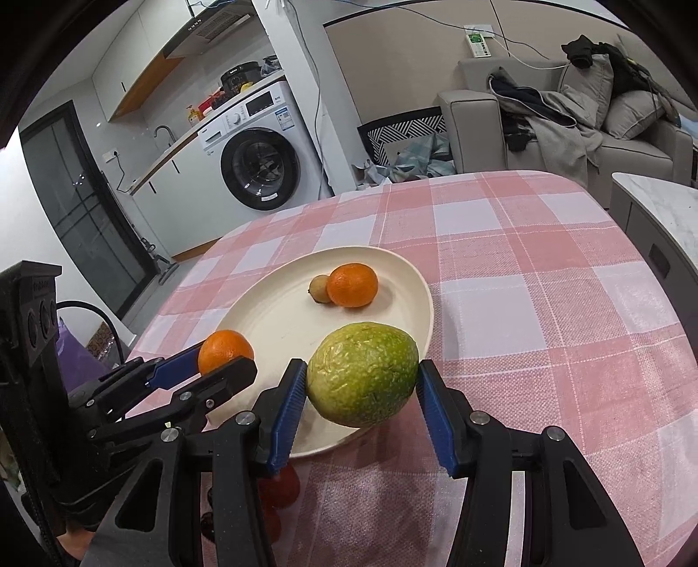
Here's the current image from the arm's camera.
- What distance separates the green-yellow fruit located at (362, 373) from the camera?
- 9.6 cm.
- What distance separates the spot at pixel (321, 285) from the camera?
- 22.6 cm.
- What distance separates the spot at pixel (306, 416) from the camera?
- 16.4 cm.
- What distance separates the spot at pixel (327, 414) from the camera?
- 9.9 cm.
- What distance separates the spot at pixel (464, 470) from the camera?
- 6.0 cm.
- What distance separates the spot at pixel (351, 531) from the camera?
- 10.4 cm.
